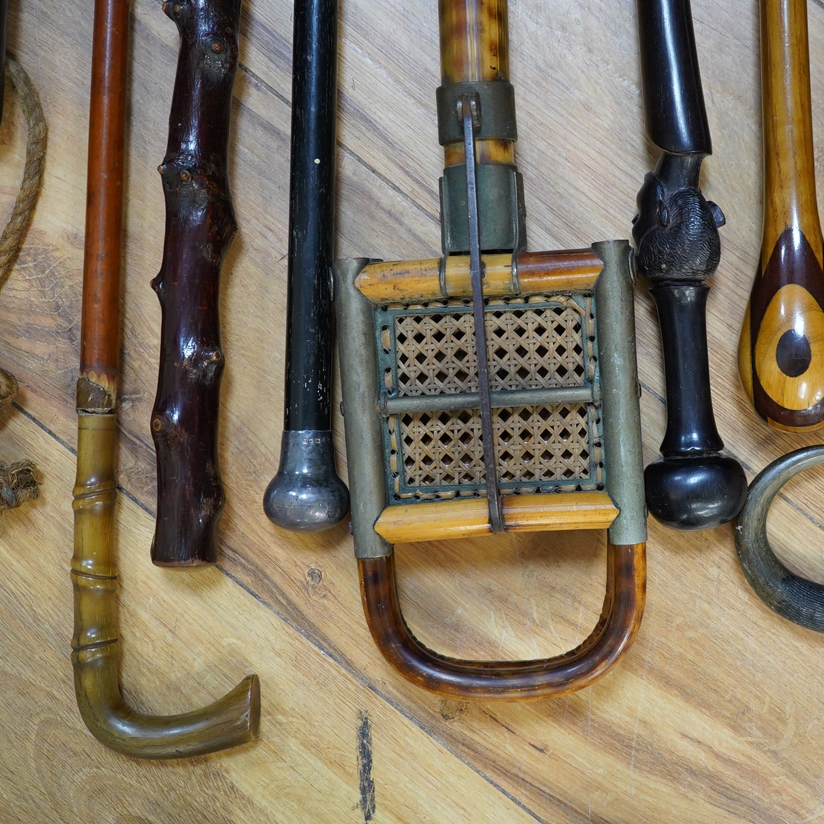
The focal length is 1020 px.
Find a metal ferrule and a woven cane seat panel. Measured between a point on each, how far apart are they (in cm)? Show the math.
Metal ferrule: pixel (306, 483), depth ≈ 48.4 cm
Woven cane seat panel: pixel (514, 365), depth ≈ 46.8 cm
Gap across the image ≈ 11.3 cm
Depth gap = 48.4 − 46.8 = 1.6 cm
Straight-line distance = √(gap across the image² + depth gap²) = √(11.3² + 1.6²) = 11.4 cm
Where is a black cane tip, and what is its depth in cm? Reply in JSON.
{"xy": [694, 490], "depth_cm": 46.4}
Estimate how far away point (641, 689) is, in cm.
52.1
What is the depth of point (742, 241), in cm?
51.7
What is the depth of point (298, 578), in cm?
52.9
